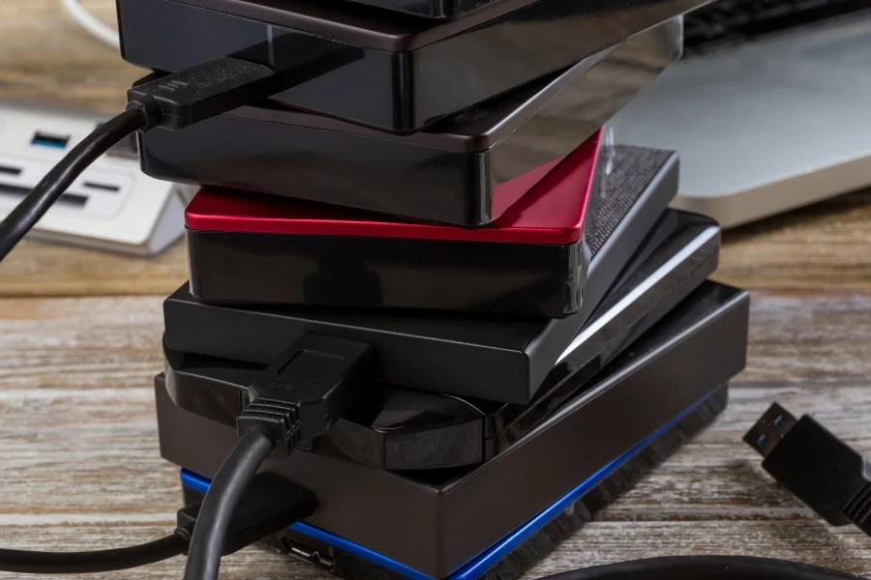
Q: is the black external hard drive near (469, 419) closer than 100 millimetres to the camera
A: No.
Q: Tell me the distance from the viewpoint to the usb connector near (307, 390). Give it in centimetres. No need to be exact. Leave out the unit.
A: 32
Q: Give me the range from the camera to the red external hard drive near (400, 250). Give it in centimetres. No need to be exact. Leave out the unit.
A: 33
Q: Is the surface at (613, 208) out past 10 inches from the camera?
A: Yes.
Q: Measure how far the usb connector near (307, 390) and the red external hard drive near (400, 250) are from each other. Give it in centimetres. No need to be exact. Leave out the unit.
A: 3
